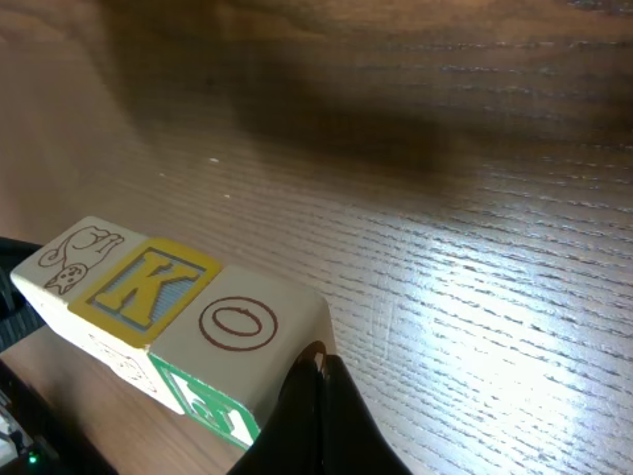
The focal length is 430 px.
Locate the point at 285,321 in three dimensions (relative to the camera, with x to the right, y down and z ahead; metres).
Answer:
(-0.007, 0.019, 0.096)

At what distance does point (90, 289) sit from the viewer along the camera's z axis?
11.2 cm

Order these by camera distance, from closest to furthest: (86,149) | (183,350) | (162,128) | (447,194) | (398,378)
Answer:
(183,350) → (447,194) → (398,378) → (162,128) → (86,149)

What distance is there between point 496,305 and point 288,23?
0.398ft

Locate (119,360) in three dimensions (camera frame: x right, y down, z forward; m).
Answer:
(-0.051, 0.032, 0.110)

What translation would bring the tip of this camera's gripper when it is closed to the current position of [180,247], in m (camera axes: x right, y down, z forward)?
(-0.037, -0.032, 0.025)

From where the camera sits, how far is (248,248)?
19.9 cm

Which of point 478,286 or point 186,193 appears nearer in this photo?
point 478,286

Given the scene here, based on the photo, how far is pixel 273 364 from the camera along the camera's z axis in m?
0.09

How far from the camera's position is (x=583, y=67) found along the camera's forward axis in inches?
4.21

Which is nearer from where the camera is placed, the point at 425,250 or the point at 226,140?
the point at 425,250

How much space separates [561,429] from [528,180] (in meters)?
0.08

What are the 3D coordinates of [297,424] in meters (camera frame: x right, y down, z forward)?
(-0.003, 0.029, 0.067)

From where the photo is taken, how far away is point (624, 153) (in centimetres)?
10.7

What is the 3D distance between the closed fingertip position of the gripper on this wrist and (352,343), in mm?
85

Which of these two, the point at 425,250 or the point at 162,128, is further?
the point at 162,128

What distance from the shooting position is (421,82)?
0.13m

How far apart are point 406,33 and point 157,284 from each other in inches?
4.06

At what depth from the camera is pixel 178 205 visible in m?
0.22

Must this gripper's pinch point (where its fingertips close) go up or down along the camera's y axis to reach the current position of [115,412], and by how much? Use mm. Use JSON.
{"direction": "down", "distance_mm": 113}

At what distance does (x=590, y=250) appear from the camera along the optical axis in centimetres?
11.7

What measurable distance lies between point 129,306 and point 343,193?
0.09 meters

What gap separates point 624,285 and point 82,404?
0.44 meters

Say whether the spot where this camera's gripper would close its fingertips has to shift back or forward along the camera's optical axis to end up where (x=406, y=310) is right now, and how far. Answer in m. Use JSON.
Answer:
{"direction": "forward", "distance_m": 0.062}

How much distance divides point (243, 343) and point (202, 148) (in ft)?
0.43

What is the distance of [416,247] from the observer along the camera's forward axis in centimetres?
14.8

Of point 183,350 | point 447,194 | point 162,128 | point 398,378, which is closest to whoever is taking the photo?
point 183,350
